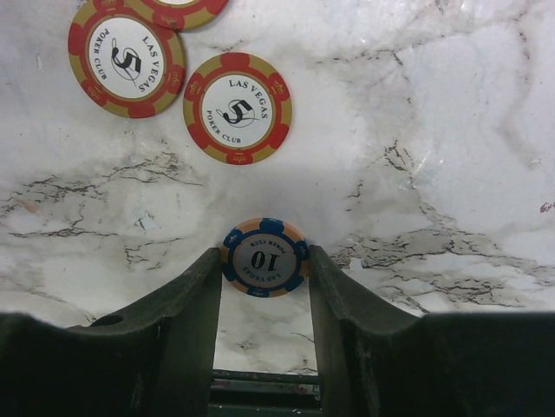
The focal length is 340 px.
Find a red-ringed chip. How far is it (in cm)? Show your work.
Pixel: (126, 60)
Endpoints: (96, 103), (146, 22)
Size in the image = sqrt((146 - 96)**2 + (103 - 22)**2) = 95 px
Real size ~ 3.4 cm
Depth = focal length * real size / size in the image = 340 * 3.4 / 95 = 12.2 cm
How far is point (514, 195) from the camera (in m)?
0.139
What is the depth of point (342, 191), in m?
0.139
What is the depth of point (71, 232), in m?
0.149
